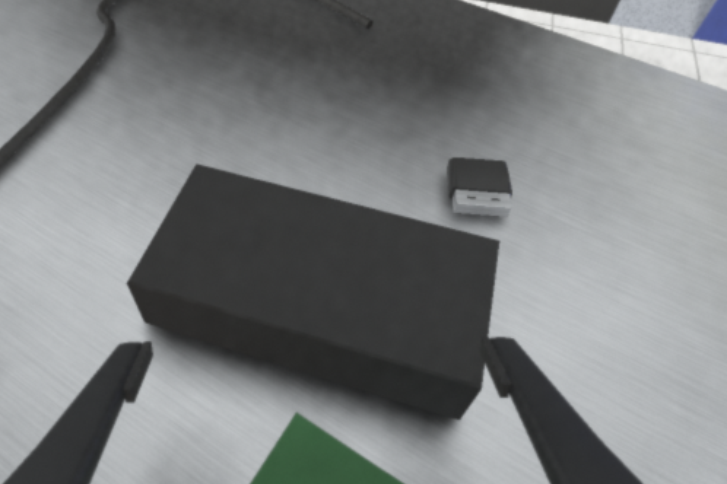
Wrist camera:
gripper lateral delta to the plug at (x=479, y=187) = 3 inches to the right.
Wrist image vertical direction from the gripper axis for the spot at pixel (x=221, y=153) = Up.
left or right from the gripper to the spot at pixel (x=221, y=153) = Left.
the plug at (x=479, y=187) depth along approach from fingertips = 4 inches.
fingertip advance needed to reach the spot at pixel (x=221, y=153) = 5 inches.
